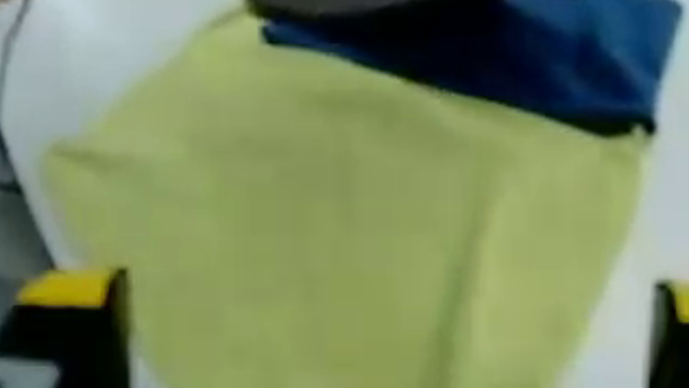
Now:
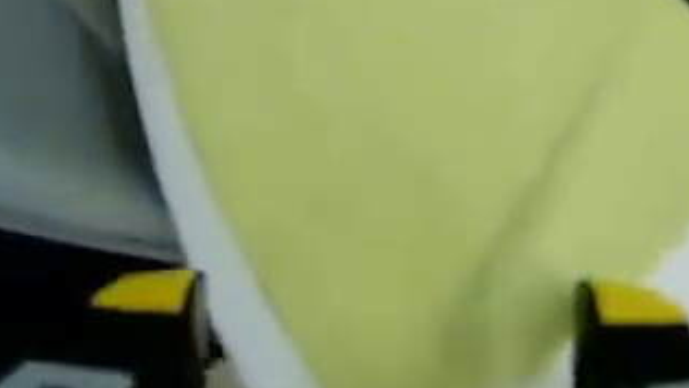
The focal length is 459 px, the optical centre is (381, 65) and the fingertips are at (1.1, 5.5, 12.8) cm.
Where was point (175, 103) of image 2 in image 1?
[141, 357]
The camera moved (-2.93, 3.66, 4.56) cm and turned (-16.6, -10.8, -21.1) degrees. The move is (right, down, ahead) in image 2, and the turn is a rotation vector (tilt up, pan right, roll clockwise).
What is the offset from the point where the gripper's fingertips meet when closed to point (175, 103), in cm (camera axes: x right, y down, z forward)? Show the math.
In image 1: (141, 357)
Lens distortion: too large to triangulate
Estimated depth ≈ 17.0 cm
Right of the camera ≈ -8.2 cm
Down from the camera ≈ 1.5 cm
From the fingertips = (right, down, depth) - fingertips = (-8.2, 1.5, 17.0) - (1.1, 5.5, 12.8) = (-9.3, -4.0, 4.2) cm
Between the fingers? no
